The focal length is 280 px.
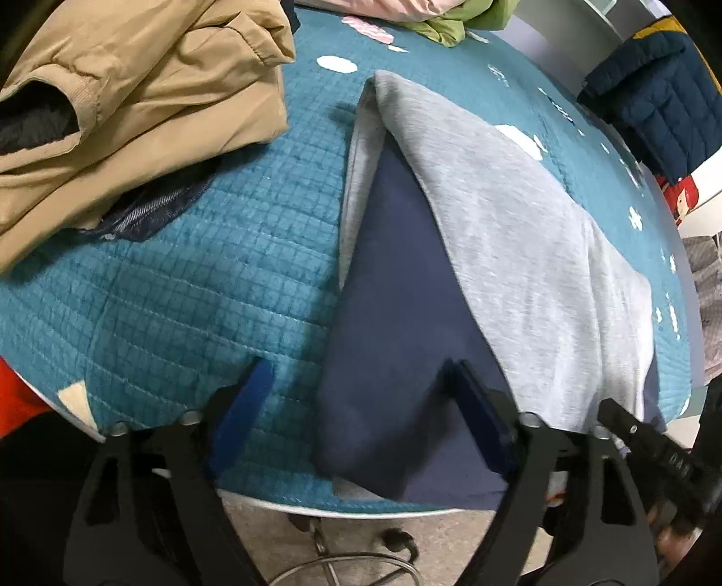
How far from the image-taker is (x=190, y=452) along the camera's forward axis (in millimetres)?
52

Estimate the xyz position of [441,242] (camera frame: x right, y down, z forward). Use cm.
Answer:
(4.1, -2.4, 13.5)

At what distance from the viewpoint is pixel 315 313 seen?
12.5 cm

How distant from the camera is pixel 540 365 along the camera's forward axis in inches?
5.12

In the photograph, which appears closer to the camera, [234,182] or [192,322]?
[192,322]

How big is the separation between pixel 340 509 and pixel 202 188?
0.18 meters

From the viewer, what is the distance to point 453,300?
0.414 feet

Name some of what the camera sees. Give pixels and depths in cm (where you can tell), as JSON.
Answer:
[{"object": "dark quilted jacket", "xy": [654, 104]}, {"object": "folded tan jacket", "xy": [135, 112]}, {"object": "teal quilted table cover", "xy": [203, 280], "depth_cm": 11.3}]

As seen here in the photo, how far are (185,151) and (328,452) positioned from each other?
139 mm

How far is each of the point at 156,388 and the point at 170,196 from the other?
94 mm

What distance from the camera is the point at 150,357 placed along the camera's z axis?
95 millimetres

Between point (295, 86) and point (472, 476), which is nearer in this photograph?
point (472, 476)

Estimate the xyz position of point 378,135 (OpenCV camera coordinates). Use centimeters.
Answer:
(1.1, -9.7, 15.4)

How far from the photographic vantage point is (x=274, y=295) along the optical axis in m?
0.12

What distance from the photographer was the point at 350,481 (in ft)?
0.30

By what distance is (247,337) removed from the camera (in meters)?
0.11

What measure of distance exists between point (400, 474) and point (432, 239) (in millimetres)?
110

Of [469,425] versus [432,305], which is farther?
[432,305]
